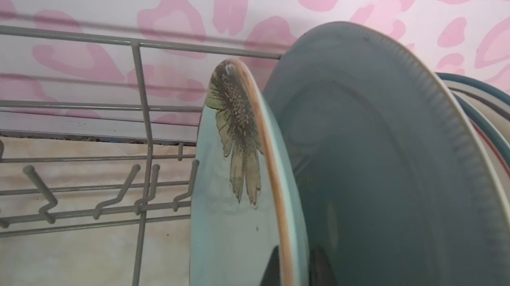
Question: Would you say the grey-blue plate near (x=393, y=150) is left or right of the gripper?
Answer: right

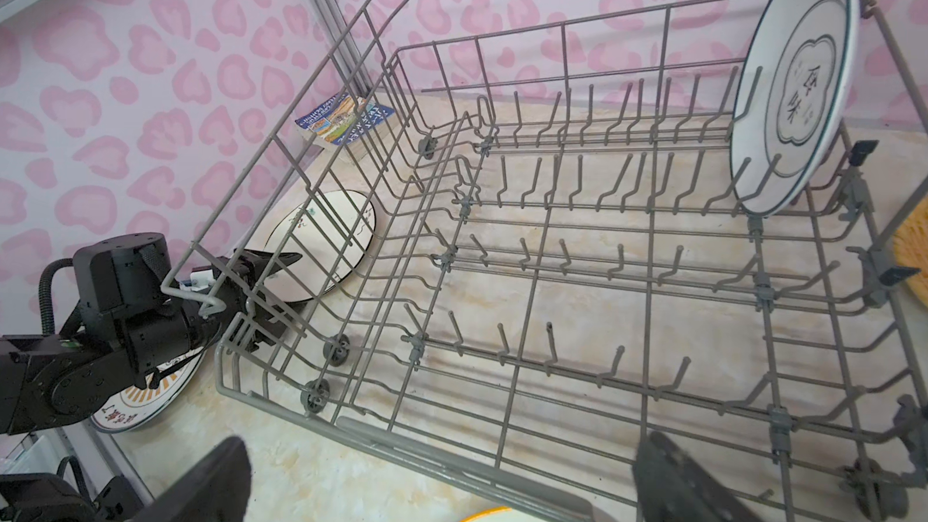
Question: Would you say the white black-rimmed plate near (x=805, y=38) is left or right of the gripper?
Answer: right

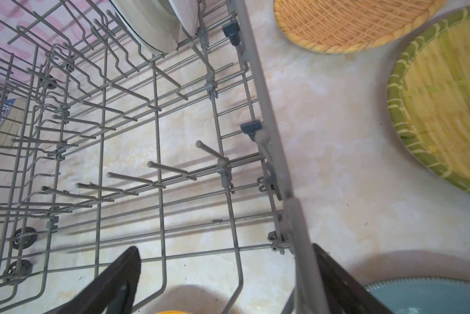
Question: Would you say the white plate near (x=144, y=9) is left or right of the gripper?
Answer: left

